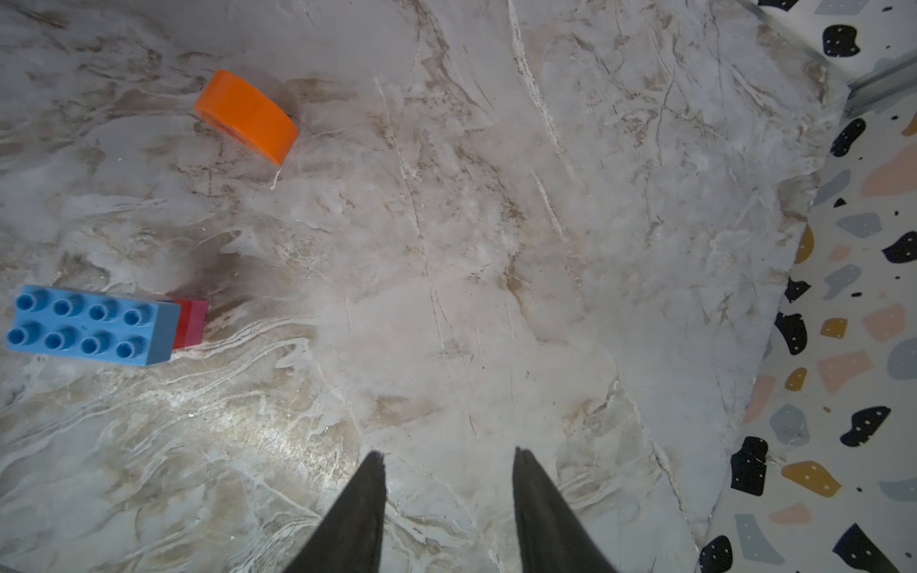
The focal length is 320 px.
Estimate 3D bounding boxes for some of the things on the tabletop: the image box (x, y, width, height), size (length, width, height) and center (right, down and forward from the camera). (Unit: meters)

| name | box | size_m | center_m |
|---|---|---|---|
| orange plastic block | [194, 70, 105, 96] | [0.056, 0.036, 0.038] | [-0.155, -0.113, 0.239] |

